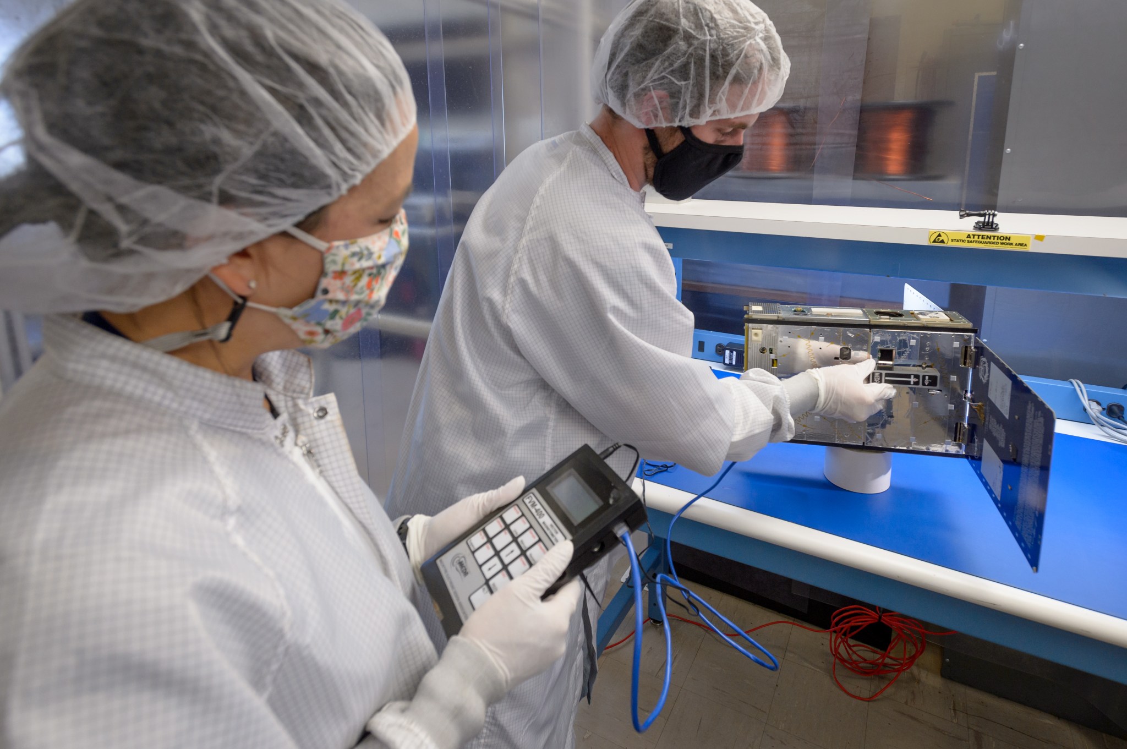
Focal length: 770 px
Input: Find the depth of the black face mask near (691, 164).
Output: The range from the camera to the black face mask near (691, 164) is 1.009 m.
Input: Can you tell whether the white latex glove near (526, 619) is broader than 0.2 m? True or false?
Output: false
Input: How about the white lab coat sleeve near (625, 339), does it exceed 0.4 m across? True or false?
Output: false
